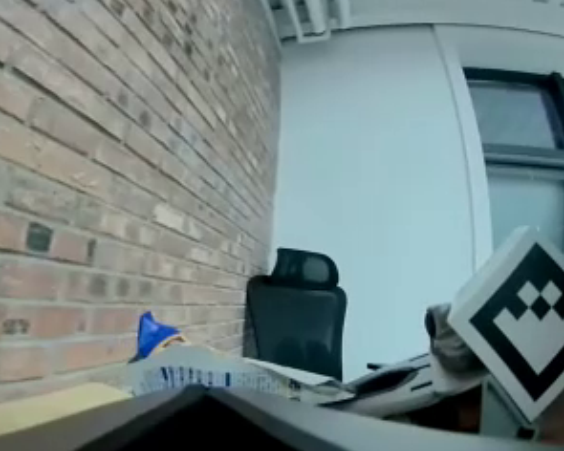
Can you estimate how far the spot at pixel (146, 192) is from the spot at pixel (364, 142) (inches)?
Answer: 55.7
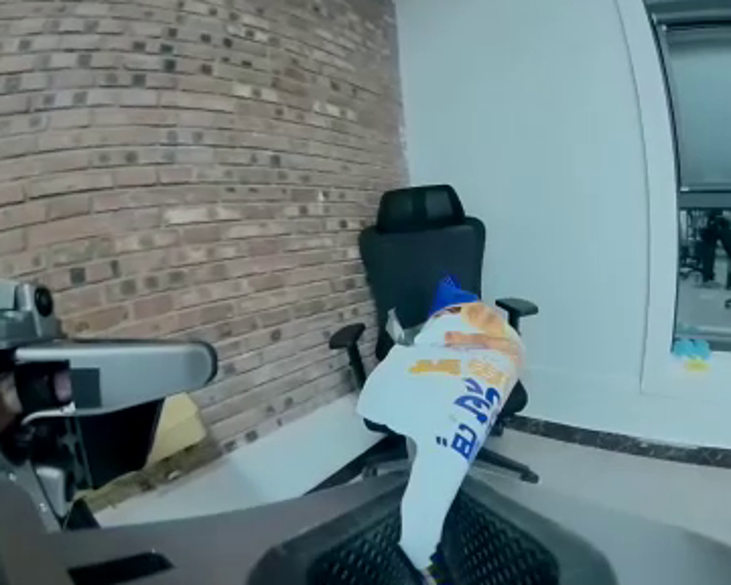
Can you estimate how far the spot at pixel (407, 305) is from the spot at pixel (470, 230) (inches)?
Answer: 16.1
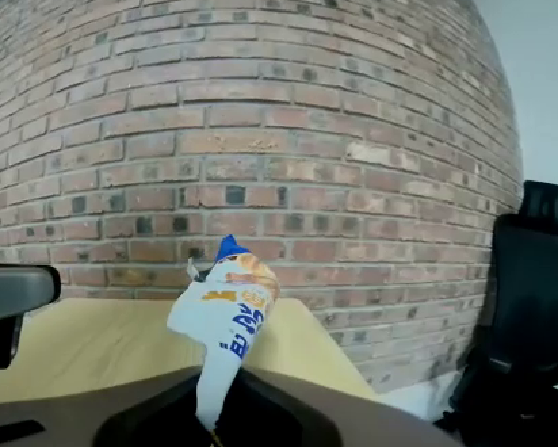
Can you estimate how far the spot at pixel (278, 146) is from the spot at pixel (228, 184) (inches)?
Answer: 5.4
